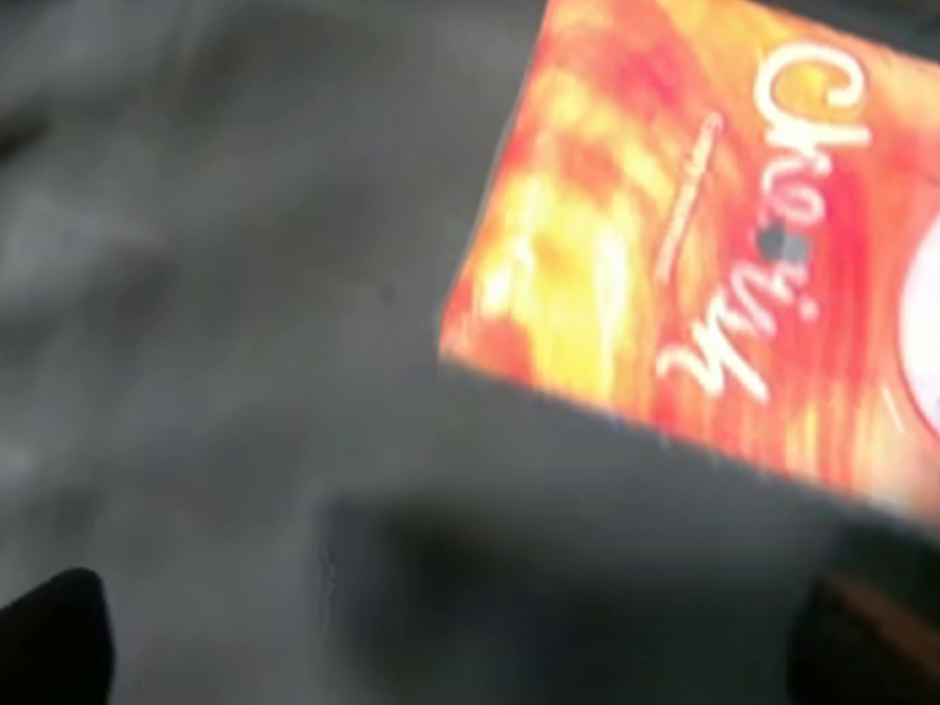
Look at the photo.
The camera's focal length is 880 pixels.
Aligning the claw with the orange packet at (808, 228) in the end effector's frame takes 4.7 centimetres right and 3.3 centimetres up.
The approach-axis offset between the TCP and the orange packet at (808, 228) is 3.4 centimetres.
